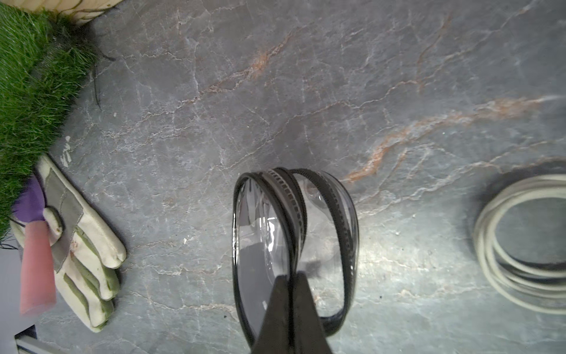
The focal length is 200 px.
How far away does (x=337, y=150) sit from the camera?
0.491 ft

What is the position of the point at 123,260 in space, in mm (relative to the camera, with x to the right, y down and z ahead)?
(-182, 90, 223)

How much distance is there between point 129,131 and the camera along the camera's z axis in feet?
0.676

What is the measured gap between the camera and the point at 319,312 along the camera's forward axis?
0.170 meters

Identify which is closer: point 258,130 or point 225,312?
point 258,130

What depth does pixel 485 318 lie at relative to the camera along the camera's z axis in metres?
0.136

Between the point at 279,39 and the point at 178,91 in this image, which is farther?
the point at 178,91

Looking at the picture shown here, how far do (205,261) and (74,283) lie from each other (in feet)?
0.654

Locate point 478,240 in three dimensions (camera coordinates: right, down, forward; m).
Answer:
(0.128, 0.041, 0.132)

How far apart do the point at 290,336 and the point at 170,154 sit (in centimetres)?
18.4

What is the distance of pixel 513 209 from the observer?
12.4 centimetres

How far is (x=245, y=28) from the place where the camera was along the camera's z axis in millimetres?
158

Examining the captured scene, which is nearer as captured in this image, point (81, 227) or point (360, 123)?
point (360, 123)

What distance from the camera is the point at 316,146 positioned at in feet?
0.504

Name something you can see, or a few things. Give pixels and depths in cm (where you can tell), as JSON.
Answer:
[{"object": "clear pouch", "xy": [293, 230]}, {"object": "coil", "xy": [520, 244], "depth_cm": 12.6}, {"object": "work glove", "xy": [77, 244], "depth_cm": 23.9}]

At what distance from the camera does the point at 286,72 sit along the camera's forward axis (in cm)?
15.3

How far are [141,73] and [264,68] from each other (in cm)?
12.8

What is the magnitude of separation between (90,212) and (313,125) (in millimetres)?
270
